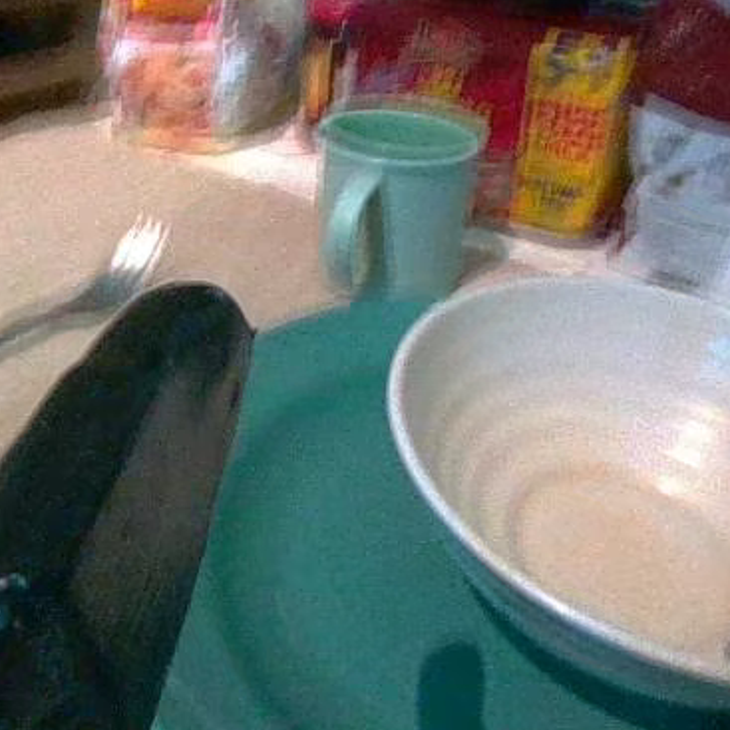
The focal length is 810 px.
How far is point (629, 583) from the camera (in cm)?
23.9
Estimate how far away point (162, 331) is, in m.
0.085
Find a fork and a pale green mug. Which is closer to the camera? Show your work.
Fork: pixel (138, 251), depth ~ 41.6 cm
Pale green mug: pixel (398, 170), depth ~ 35.5 cm
Compare the depths: 35.5 < 41.6
Answer: pale green mug
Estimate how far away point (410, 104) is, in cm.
47.8
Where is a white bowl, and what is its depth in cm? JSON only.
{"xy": [625, 504], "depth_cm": 26.2}
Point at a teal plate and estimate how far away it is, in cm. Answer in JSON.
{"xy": [337, 633], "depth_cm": 21.8}
